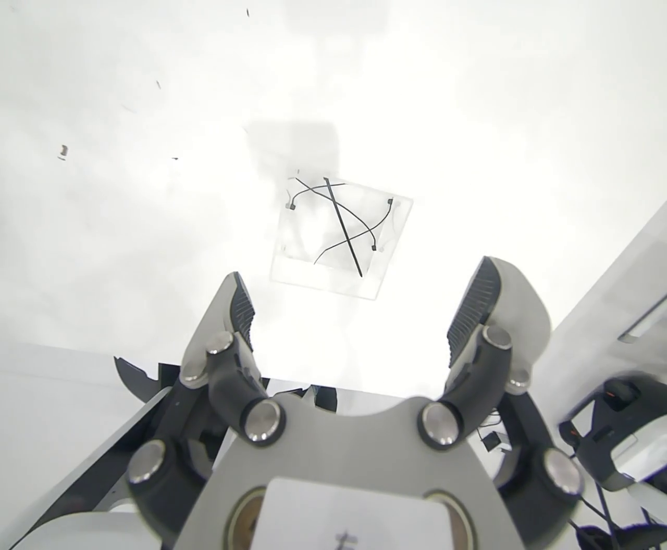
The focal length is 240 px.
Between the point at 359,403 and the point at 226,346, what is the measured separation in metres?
1.585

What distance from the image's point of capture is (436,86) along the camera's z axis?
0.174 m

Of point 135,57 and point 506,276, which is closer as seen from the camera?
point 506,276

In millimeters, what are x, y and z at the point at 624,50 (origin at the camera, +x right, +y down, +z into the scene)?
(202, -154, 170)

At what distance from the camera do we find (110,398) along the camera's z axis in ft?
3.884

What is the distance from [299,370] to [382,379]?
0.366ft

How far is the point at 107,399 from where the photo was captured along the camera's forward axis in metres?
1.182

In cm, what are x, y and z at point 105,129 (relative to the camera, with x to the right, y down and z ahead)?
(-18.1, -9.3, 16.9)

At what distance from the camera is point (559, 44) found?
16.7 cm

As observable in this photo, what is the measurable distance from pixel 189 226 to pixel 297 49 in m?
0.163

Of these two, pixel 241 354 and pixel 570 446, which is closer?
pixel 241 354

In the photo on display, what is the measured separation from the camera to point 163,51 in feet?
0.504

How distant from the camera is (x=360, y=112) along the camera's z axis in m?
0.177

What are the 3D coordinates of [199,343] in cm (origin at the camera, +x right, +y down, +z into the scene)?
(-5.6, 3.2, 8.5)

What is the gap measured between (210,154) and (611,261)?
0.413 metres

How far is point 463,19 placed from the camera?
0.518 feet

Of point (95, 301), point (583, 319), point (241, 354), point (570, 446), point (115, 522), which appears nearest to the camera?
point (241, 354)

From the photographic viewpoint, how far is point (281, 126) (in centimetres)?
17.8

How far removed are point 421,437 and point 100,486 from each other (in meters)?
0.688

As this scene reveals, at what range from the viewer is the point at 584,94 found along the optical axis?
0.182m

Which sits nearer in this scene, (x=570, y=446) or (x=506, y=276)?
(x=506, y=276)

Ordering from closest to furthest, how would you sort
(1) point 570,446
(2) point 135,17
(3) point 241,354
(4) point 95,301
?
(3) point 241,354
(2) point 135,17
(4) point 95,301
(1) point 570,446

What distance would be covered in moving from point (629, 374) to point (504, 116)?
7.168 feet
